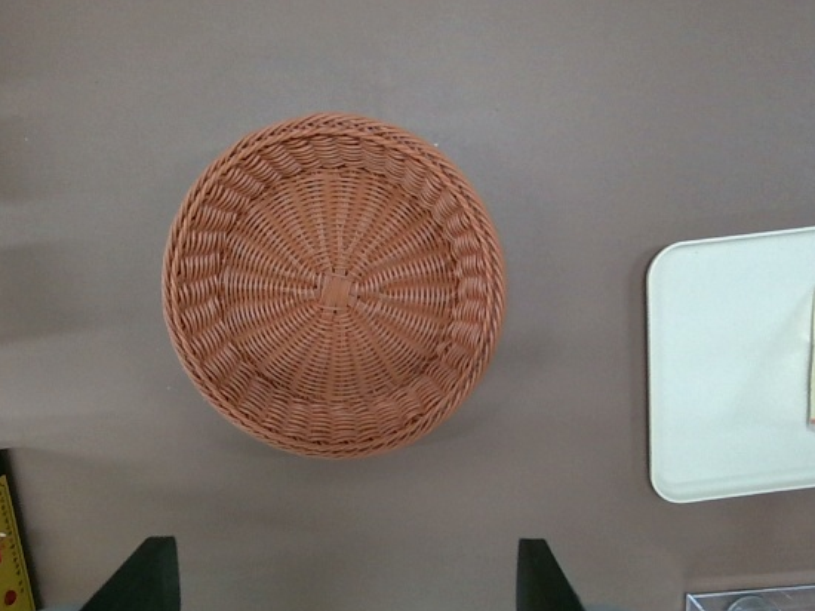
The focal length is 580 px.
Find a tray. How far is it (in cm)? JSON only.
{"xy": [717, 384], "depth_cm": 57.1}
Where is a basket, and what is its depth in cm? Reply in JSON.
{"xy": [335, 283], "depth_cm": 53.0}
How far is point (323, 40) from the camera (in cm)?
49.8
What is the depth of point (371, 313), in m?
0.537
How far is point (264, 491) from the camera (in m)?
0.590
